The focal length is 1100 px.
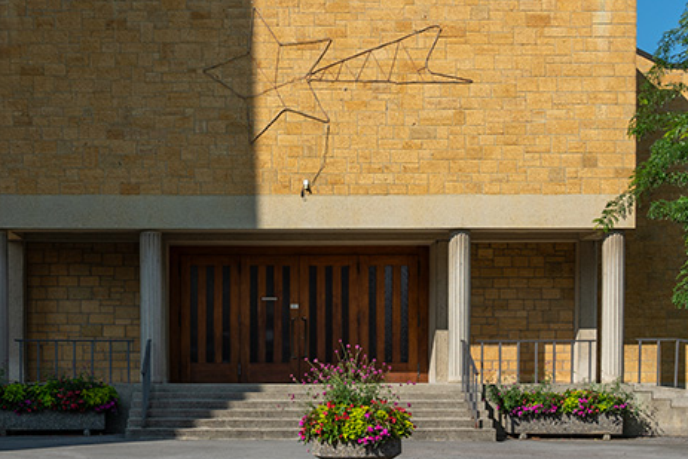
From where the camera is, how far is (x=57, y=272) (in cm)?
2159

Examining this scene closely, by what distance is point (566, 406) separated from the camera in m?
17.9

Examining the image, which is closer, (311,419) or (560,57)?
(311,419)

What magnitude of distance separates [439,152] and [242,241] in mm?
4479

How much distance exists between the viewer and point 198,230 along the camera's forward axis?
19.7 meters

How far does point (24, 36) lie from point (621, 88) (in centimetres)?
1076

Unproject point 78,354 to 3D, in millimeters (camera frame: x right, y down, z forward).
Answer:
(-5149, 2411, 21314)

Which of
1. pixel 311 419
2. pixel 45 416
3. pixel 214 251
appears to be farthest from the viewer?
pixel 214 251

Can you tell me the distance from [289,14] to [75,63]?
393 cm

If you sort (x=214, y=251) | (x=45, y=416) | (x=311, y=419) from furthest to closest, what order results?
(x=214, y=251)
(x=45, y=416)
(x=311, y=419)

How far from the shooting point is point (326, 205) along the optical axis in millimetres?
19622

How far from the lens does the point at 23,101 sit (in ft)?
64.0

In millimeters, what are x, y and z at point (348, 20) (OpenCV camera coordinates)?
(80, -3787, 19730)

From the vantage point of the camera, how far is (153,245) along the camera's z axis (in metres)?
19.8

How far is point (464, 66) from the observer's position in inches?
775

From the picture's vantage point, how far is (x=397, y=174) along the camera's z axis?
19682mm

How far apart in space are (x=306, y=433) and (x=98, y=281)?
33.3 feet

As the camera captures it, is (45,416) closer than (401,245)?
Yes

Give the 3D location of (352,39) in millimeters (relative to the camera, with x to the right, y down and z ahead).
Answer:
(160, -3433, 19706)

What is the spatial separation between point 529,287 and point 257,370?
5657 millimetres

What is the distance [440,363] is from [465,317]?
1738 mm

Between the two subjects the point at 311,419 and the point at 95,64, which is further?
the point at 95,64

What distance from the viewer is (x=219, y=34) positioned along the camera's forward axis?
1965 cm
